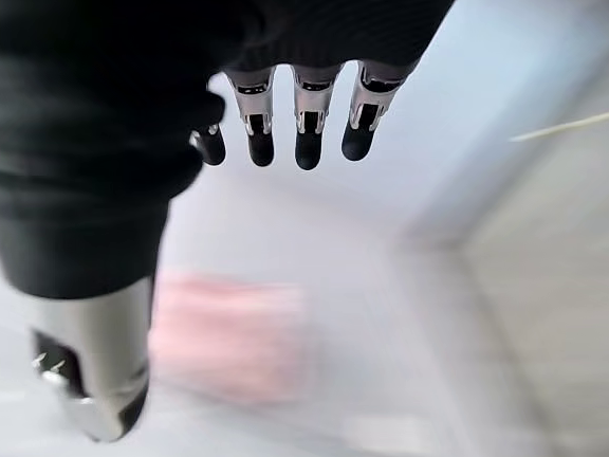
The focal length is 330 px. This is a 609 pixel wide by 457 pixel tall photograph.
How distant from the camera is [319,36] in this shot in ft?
0.254

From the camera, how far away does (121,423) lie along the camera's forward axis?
182mm

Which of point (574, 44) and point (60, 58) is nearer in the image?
point (60, 58)

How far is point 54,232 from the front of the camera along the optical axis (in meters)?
0.064

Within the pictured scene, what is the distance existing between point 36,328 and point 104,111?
109mm

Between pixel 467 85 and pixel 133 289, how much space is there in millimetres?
1212

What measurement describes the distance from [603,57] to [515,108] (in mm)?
234

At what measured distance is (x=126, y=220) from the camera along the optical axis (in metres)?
0.071

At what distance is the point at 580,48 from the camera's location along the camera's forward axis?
0.999m

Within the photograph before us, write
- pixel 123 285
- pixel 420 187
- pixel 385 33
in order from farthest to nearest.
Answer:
pixel 420 187, pixel 123 285, pixel 385 33

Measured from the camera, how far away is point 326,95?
14.2 cm

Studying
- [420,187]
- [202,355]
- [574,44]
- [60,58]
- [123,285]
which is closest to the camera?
[60,58]

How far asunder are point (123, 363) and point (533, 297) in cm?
119.3

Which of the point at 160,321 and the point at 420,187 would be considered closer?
the point at 160,321

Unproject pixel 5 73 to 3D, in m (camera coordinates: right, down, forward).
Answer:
(-0.044, -0.023, 0.047)

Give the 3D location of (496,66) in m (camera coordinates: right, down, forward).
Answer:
(0.558, -0.474, 1.047)

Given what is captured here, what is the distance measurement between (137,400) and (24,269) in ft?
0.411

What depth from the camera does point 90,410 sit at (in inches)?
6.58

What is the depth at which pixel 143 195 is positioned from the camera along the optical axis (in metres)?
0.068

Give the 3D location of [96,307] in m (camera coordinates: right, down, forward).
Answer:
(-0.069, 0.026, 0.105)

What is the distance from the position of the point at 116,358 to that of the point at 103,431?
0.092 m

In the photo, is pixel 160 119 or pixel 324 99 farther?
pixel 324 99

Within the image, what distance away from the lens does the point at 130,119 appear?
5.9 cm
